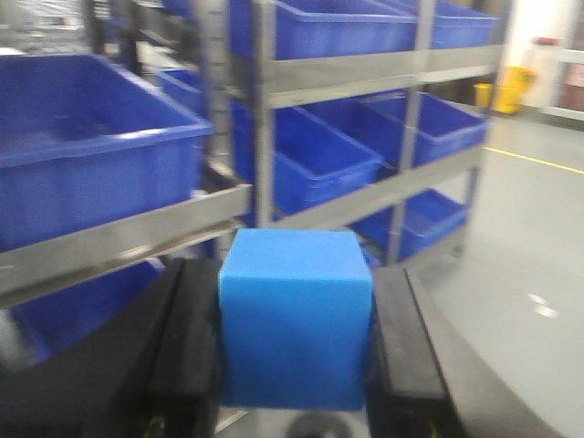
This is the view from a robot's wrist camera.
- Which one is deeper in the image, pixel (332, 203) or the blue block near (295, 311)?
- pixel (332, 203)
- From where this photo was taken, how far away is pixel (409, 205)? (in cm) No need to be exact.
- 217 cm
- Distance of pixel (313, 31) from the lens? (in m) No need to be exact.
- 1.06 m
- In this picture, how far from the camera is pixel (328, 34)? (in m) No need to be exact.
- 1.10 m
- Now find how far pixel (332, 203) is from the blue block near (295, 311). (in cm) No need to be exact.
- 123 cm
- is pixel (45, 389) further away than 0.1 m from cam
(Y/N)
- N
